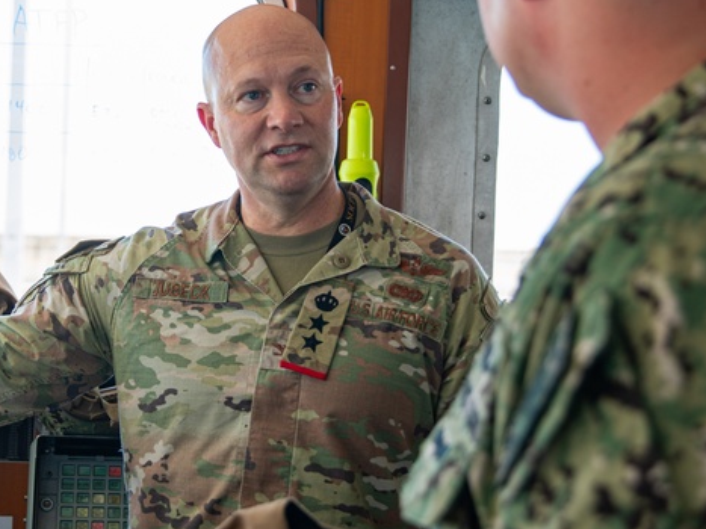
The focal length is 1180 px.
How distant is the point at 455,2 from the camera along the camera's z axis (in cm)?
303

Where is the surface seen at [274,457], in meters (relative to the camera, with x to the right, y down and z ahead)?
(-0.13, 0.32, 1.97)

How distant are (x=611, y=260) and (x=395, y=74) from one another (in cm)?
217

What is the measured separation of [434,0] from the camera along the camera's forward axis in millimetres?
3012

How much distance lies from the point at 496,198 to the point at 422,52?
426 millimetres

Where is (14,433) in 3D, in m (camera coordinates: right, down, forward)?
(-0.78, 0.39, 2.67)

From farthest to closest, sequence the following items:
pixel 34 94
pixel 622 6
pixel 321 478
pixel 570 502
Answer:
pixel 34 94
pixel 321 478
pixel 622 6
pixel 570 502

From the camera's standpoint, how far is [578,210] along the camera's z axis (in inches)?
35.1

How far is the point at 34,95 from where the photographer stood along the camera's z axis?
3.04m

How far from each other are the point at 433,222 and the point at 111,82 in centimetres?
92

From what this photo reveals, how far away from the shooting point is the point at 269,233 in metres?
2.18

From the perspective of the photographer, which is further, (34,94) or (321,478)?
(34,94)

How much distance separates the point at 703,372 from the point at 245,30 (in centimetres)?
158

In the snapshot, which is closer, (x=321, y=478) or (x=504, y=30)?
(x=504, y=30)

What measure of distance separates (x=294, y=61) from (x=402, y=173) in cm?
80

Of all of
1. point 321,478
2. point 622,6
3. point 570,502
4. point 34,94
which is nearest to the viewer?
point 570,502

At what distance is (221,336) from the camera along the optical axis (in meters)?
2.06

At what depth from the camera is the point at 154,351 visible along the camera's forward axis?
6.76 feet

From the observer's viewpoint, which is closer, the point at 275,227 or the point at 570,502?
the point at 570,502

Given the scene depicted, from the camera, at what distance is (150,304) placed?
6.90ft

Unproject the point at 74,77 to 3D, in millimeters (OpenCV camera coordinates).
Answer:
(-735, -494, 3052)

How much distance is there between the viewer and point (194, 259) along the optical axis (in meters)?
2.15

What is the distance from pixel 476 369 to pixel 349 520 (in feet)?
3.49
